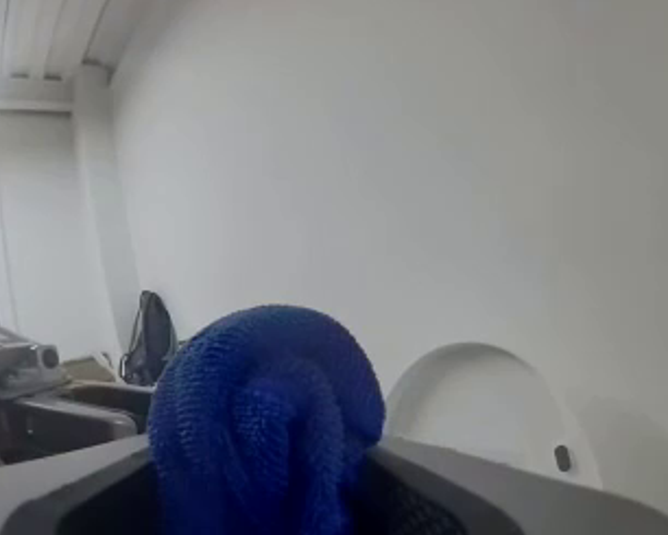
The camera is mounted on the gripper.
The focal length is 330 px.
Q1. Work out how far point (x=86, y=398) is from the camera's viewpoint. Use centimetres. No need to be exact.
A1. 22 cm

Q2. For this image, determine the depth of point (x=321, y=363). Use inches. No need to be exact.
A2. 3 in

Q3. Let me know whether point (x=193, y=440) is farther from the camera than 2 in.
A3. yep

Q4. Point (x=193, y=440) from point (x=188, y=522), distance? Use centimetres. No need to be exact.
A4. 2 cm

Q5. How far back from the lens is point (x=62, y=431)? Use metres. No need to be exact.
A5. 0.15 m

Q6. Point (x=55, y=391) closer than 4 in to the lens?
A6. nope

